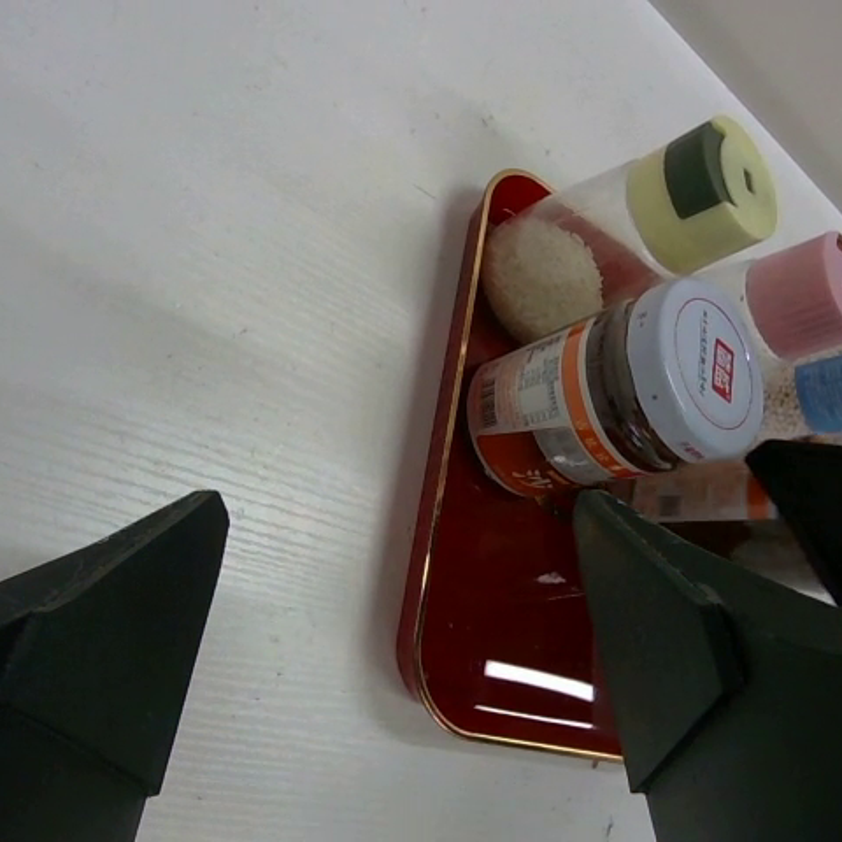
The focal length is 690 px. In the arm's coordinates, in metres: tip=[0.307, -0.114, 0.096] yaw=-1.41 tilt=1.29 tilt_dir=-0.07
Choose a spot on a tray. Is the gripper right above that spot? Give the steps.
Tray: pixel (495, 644)
Where the gripper would land: (236, 552)
Gap right in the picture ≈ 0.107 m
Gap up in the picture ≈ -0.026 m
Picture right, in the arm's axes = (cos(yaw), sin(yaw)) = (cos(-1.41), sin(-1.41)) = (0.160, -0.987)
Picture up, in the arm's axes = (-sin(yaw), cos(yaw)) = (0.987, 0.160)
Move = gap right * picture right + gap up * picture up = 0.107 * (0.160, -0.987) + (-0.026) * (0.987, 0.160) = (-0.009, -0.110) m
Goal = tip + move = (0.307, -0.114) + (-0.009, -0.110) = (0.298, -0.224) m
Length of the move = sqrt((-0.009)^2 + (-0.110)^2) = 0.110 m
Lined up (within 0.02 m)? 0.110 >= 0.02, so no
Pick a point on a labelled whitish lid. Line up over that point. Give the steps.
Labelled whitish lid: pixel (690, 351)
Where the gripper would land: (236, 552)
Gap right in the picture ≈ 0.101 m
Gap up in the picture ≈ 0.060 m
Picture right, in the arm's axes = (cos(yaw), sin(yaw)) = (cos(-1.41), sin(-1.41)) = (0.160, -0.987)
Picture up, in the arm's axes = (-sin(yaw), cos(yaw)) = (0.987, 0.160)
Move = gap right * picture right + gap up * picture up = 0.101 * (0.160, -0.987) + 0.060 * (0.987, 0.160) = (0.075, -0.090) m
Goal = tip + move = (0.307, -0.114) + (0.075, -0.090) = (0.382, -0.204) m
Length of the move = sqrt(0.075^2 + (-0.090)^2) = 0.117 m
Lined up before moving (within 0.02 m)? 0.117 >= 0.02, so no
